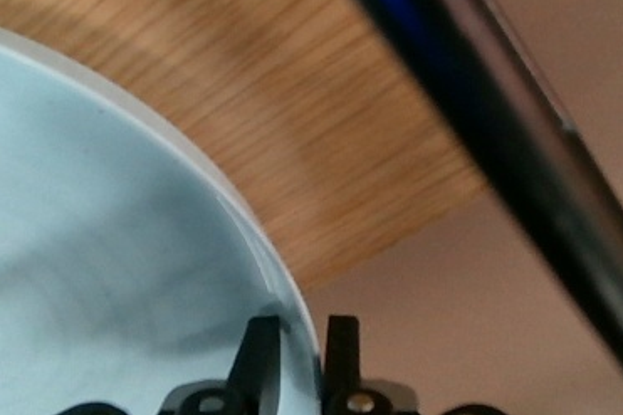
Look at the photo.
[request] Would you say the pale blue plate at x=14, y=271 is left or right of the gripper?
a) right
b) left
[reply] b
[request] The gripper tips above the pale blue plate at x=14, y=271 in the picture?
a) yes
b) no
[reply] b
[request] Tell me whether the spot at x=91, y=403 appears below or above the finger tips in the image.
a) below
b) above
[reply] a
